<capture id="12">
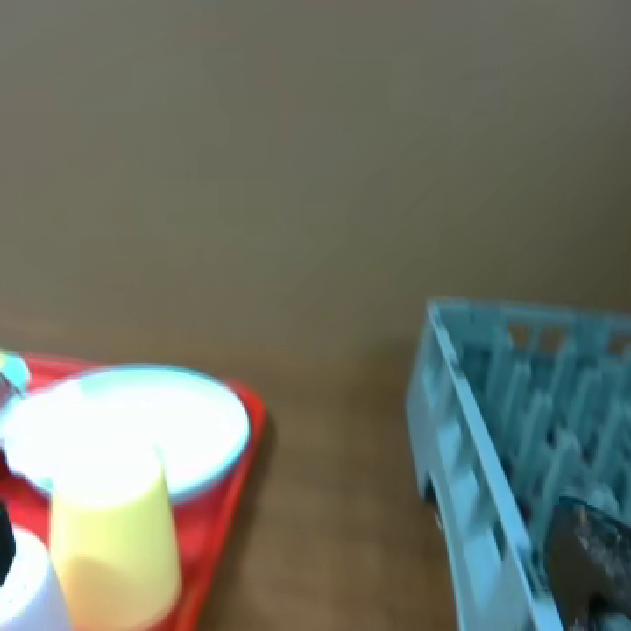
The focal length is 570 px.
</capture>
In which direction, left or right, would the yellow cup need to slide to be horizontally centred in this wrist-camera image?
right

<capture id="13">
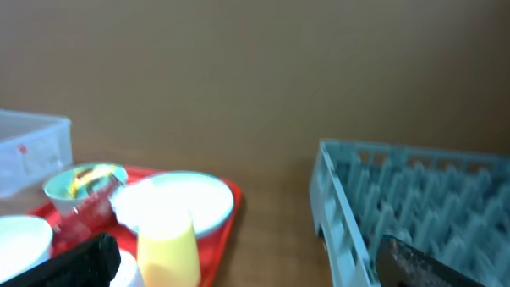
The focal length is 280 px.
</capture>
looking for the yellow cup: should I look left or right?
left

